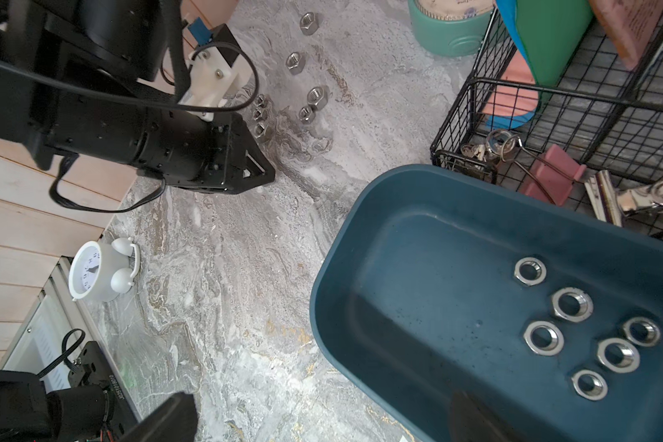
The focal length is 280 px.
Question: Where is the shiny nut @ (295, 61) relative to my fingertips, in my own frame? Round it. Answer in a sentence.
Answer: Getting the fingertips onto the shiny nut @ (295, 61) requires moving 2 inches to the left, 5 inches up and 16 inches forward.

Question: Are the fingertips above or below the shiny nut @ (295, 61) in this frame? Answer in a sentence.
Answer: In the frame, the fingertips are below the shiny nut @ (295, 61).

